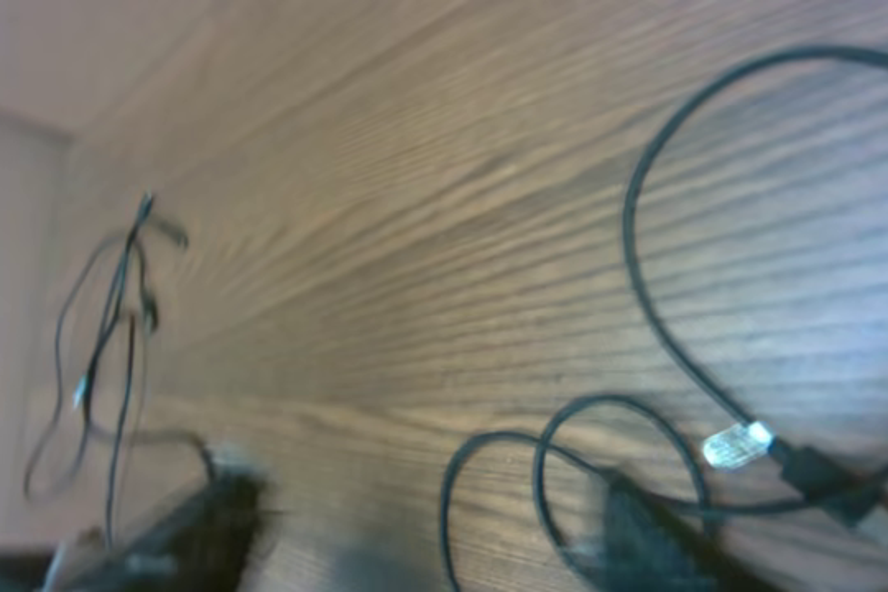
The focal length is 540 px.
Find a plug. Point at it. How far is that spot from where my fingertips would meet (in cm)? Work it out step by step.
Where the fingertips would meet: at (435, 489), depth ≈ 9.5 cm
Plug: at (811, 471), depth ≈ 15.3 cm
Forward = object depth − fingertip depth = 15.3 − 9.5 = 5.8 cm
Right of the fingertips ≈ 10.9 cm
Down from the fingertips ≈ 1.7 cm
Distance = √(forward² + right² + down²) = √(5.8² + 10.9² + 1.7²) = 12.5 cm
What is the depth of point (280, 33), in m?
0.418
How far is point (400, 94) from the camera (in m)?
0.306
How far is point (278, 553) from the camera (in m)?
0.322
